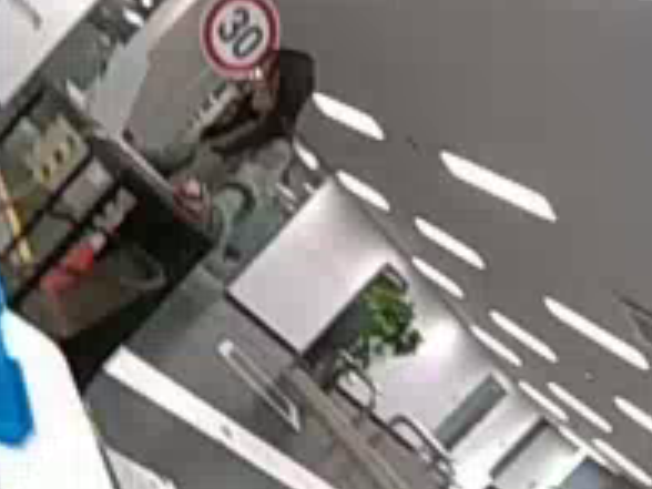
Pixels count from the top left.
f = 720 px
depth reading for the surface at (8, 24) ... 6.5 m
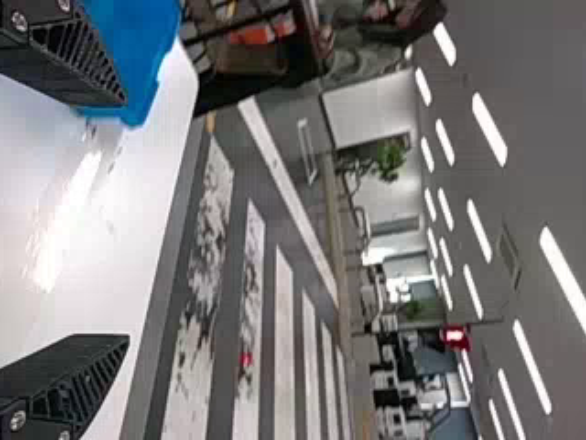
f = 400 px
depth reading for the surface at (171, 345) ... 1.9 m
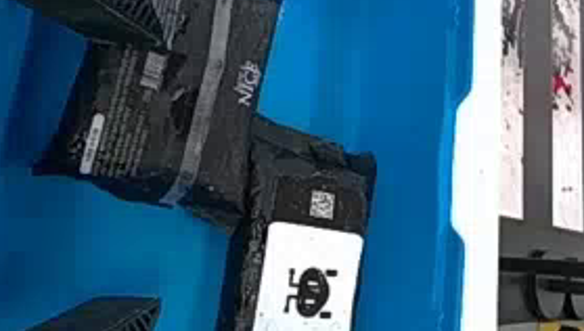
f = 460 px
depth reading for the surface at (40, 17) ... 0.2 m
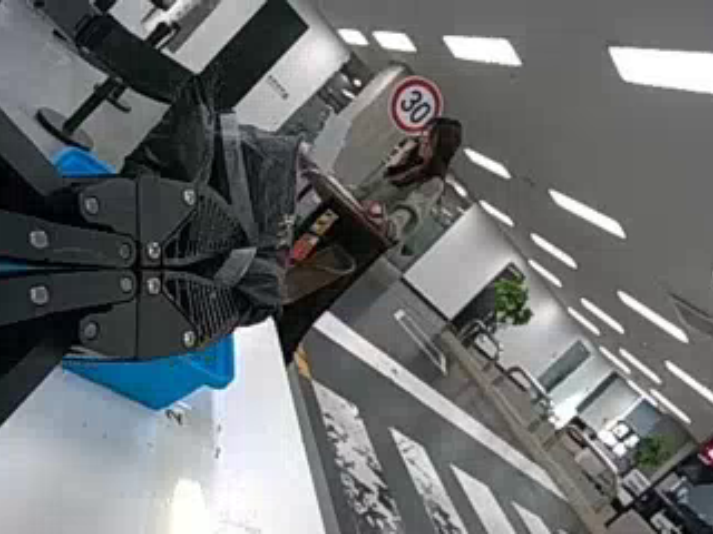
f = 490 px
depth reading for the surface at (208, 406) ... 0.6 m
